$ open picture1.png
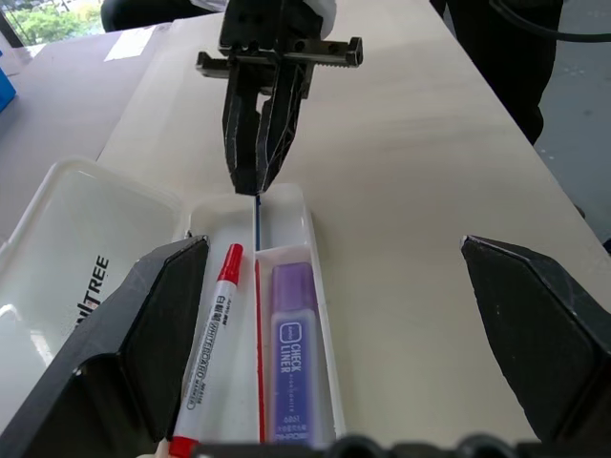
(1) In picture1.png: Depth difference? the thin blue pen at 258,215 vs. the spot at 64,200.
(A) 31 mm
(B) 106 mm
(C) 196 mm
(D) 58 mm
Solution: (D) 58 mm
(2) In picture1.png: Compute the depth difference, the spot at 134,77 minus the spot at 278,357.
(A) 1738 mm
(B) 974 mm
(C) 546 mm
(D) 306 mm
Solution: (D) 306 mm
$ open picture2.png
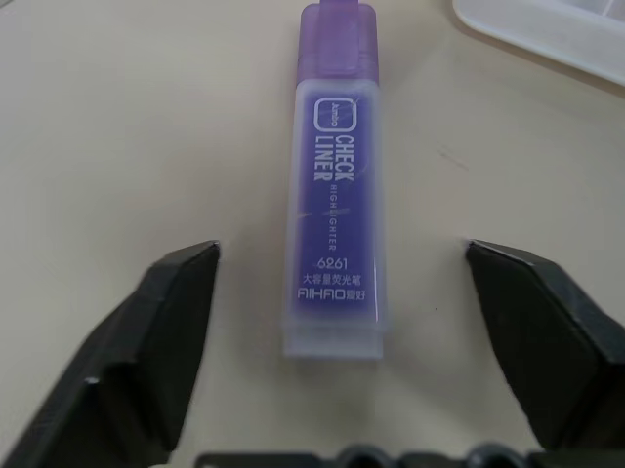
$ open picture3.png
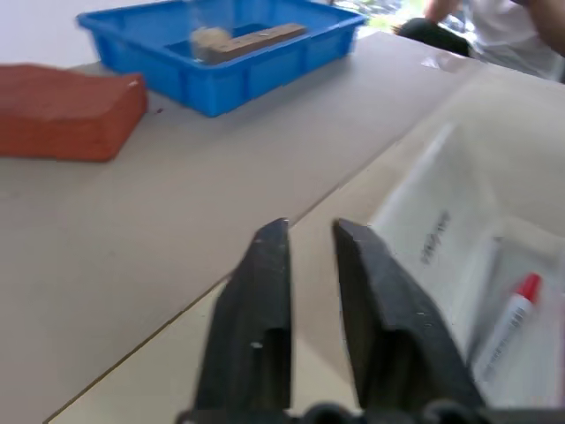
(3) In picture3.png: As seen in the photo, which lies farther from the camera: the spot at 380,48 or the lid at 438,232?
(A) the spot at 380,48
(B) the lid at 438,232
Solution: (A) the spot at 380,48
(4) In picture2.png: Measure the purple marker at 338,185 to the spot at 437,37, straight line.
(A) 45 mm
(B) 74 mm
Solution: (B) 74 mm
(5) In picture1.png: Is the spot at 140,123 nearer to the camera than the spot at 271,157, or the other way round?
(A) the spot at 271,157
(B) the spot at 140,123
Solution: (A) the spot at 271,157
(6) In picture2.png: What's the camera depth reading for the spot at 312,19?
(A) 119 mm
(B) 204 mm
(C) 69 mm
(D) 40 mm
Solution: (A) 119 mm
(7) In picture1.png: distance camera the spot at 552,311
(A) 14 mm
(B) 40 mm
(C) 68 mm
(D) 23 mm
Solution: (C) 68 mm
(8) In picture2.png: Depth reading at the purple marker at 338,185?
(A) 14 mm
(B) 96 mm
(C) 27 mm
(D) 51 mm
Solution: (B) 96 mm
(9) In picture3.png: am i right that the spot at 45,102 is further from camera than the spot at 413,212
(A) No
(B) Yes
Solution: (B) Yes
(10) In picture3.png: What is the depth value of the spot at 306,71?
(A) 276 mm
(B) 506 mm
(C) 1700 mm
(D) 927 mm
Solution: (B) 506 mm
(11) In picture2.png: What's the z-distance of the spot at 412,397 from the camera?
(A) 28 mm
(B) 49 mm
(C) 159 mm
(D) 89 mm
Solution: (D) 89 mm
